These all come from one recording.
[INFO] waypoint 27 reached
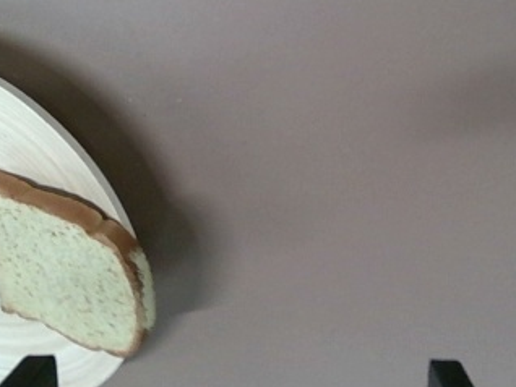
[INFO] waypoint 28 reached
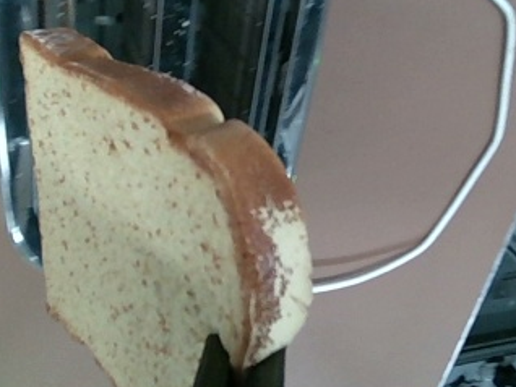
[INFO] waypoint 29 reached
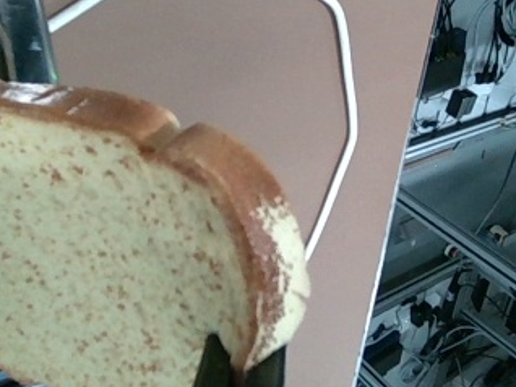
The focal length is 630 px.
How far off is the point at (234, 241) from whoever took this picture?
5.5 inches
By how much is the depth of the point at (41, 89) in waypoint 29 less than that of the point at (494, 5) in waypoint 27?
5.7 inches
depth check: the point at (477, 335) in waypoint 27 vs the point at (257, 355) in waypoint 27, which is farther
The point at (257, 355) in waypoint 27
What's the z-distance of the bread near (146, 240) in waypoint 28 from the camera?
6.6 inches
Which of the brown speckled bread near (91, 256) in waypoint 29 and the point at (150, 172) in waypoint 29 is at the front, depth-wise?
The point at (150, 172) in waypoint 29
